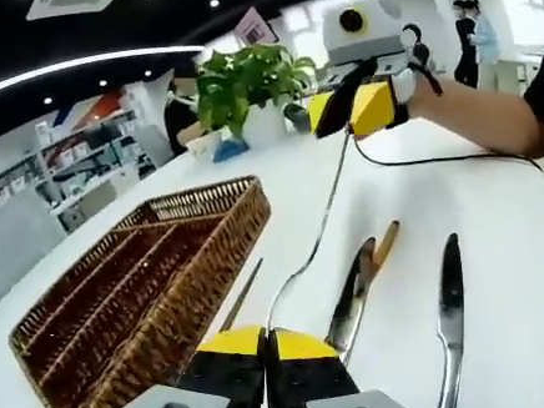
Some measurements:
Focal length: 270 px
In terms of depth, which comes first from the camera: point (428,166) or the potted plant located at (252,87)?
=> point (428,166)
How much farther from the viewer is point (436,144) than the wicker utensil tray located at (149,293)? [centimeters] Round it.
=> approx. 12 cm
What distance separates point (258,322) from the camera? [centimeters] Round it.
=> approx. 19 cm
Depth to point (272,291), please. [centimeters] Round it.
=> approx. 22 cm
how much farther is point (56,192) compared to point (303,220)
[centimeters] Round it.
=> approx. 280 cm
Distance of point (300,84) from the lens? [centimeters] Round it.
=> approx. 69 cm
